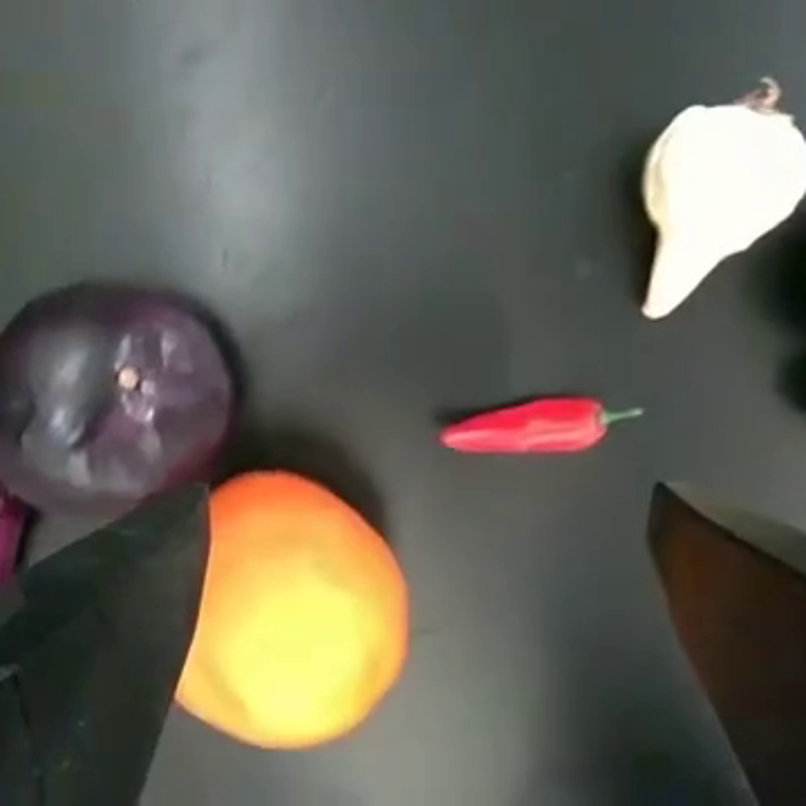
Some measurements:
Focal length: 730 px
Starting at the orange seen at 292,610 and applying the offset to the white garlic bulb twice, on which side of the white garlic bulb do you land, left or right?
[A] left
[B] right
B
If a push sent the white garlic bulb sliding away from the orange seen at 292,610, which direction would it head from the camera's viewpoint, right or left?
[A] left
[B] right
B
